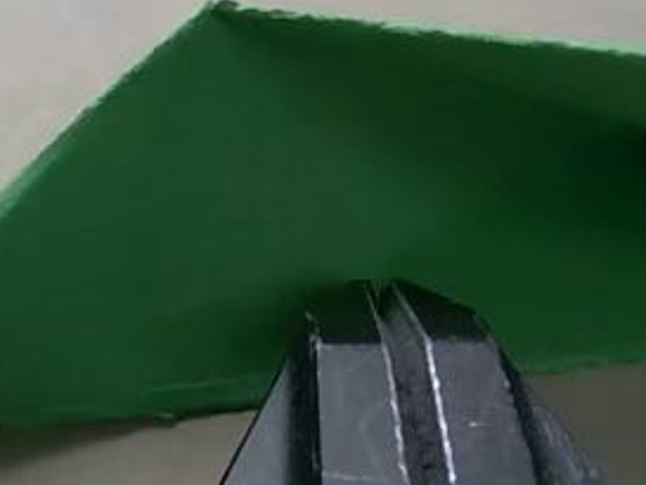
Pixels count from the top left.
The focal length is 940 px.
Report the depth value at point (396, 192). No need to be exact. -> Close to 10 cm.
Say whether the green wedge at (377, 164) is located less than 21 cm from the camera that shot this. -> yes
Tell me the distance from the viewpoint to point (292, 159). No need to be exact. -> Looks like 9 cm.
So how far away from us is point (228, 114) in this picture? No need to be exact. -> 9 cm from the camera.
